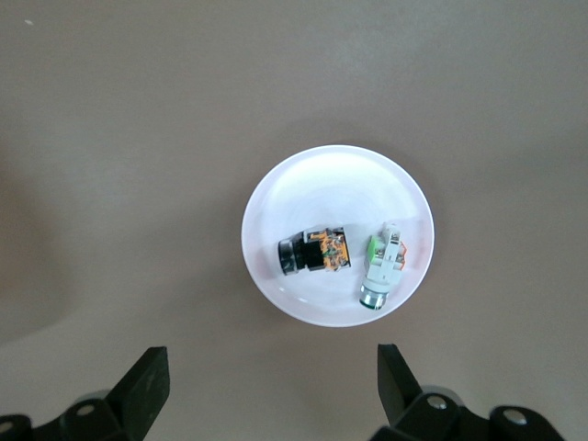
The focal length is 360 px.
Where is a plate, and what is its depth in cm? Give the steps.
Pixel: (347, 187)
Edges: (242, 236), (434, 236)
Size in the image = 434 − 242 = 192 px
Physical size ≈ 18.6 cm
Depth = focal length × physical size / size in the image = 360 × 18.6 / 192 = 34.9 cm
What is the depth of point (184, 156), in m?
0.355
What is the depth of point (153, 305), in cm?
40.6
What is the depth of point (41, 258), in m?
0.403
